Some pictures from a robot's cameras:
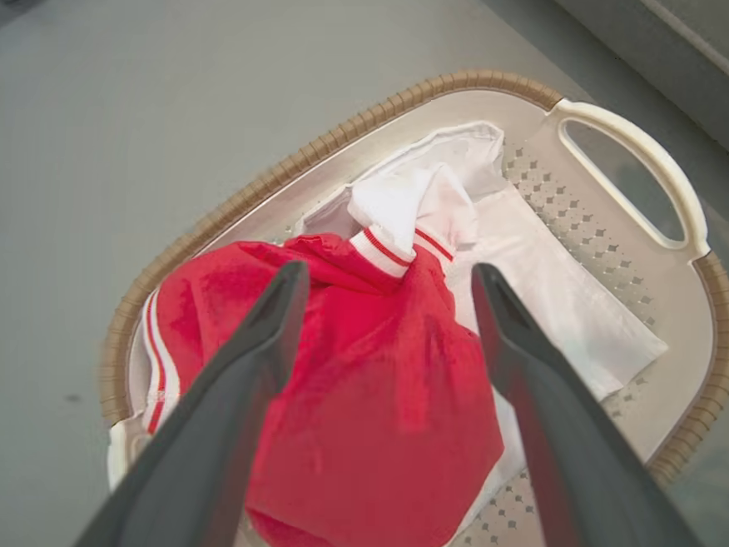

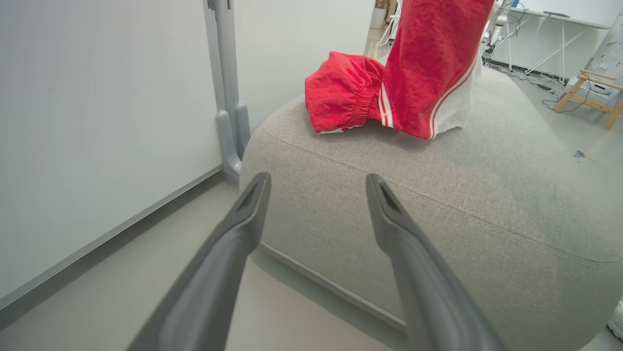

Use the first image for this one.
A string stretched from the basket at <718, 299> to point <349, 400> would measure 8 inches.
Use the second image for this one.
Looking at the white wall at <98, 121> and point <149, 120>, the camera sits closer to the white wall at <98, 121>.
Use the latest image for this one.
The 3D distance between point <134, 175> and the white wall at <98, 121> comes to 5 inches.
